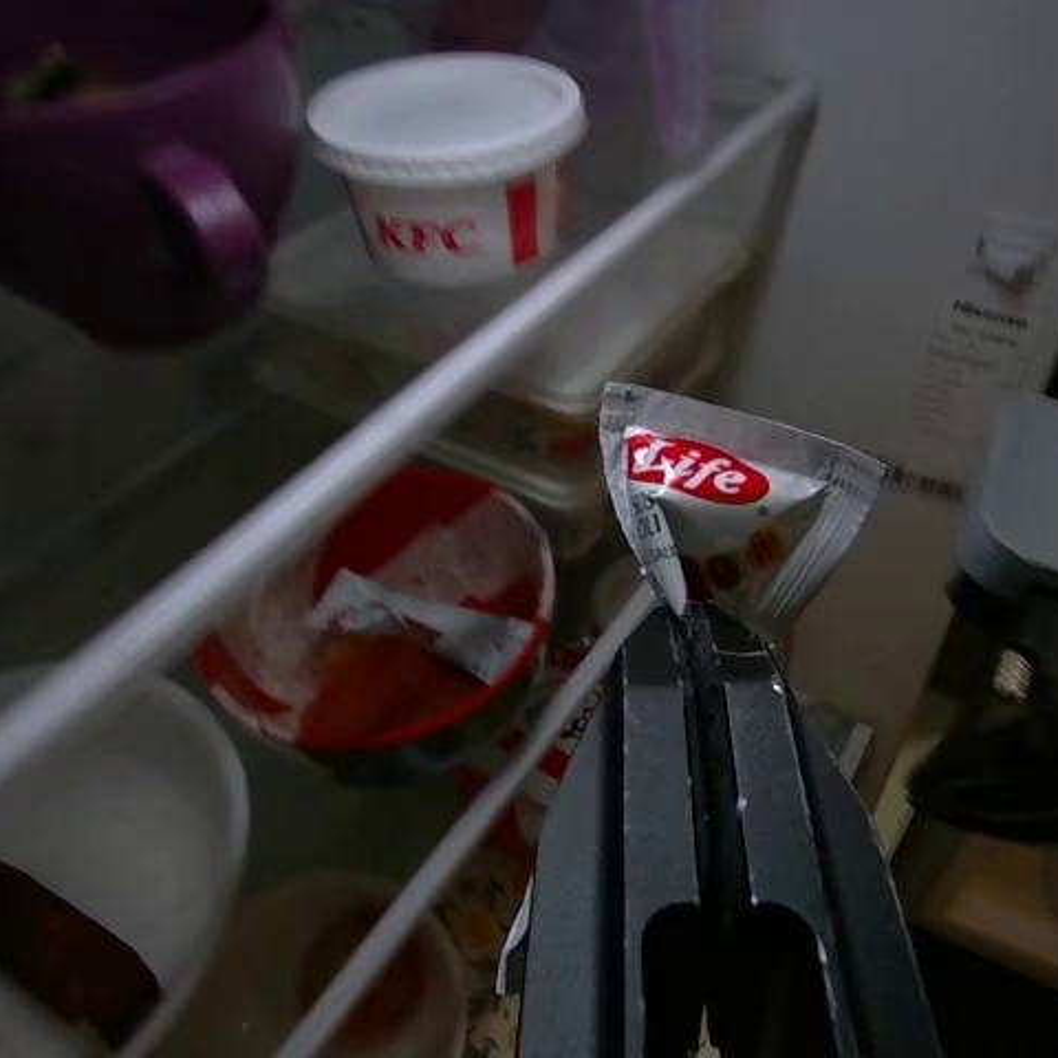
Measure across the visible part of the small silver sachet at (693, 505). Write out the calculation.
True size ≈ 3.5 cm
Edge pixels: (607, 479), (848, 552)
Size in the image = √((848 − 607)² + (552 − 479)²) = 252 px
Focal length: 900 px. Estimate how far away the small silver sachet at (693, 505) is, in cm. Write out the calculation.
Depth = focal length × true size ÷ size in the image = 900 × 3.5 ÷ 252 = 12.5 cm
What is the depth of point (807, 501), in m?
0.121
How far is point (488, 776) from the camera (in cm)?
29.8
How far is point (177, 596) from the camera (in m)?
0.154
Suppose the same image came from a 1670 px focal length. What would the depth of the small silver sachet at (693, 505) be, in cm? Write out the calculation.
Depth = focal length × true size ÷ size in the image = 1670 × 3.5 ÷ 252 = 23.2 cm
